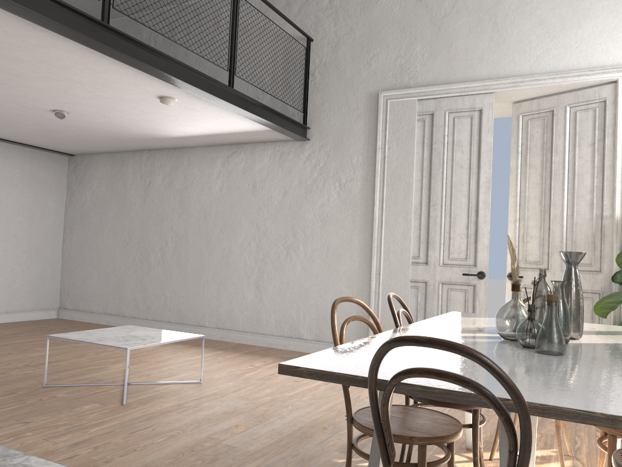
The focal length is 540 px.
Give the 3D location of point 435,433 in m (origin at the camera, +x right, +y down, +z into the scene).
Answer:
(0.47, 0.73, 2.02)

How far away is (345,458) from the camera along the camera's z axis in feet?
9.64

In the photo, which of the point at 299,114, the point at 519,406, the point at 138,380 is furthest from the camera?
the point at 299,114

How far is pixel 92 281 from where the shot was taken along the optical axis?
7838 mm

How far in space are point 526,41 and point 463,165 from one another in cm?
131

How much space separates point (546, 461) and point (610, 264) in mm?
2495

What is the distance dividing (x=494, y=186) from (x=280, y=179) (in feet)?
135

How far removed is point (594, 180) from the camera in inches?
197

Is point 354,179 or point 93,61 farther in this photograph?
point 354,179

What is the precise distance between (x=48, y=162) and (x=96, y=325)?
99.5 inches

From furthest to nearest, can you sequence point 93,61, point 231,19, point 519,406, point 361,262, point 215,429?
point 361,262
point 231,19
point 93,61
point 215,429
point 519,406

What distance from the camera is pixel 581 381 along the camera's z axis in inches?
57.9

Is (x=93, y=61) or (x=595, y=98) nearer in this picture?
(x=93, y=61)

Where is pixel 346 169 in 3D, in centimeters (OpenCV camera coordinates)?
(40, -77, 607)

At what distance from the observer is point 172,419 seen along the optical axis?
348 centimetres

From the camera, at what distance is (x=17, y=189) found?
750 cm

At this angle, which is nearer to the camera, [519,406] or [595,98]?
[519,406]

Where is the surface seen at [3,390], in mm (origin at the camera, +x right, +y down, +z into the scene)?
(-2265, 1122, 3966)

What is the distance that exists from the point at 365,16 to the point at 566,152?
264 centimetres

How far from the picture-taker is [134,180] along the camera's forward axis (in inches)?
298

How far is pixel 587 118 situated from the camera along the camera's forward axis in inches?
201

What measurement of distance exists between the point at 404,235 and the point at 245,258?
6.66 ft

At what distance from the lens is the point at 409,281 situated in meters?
5.67
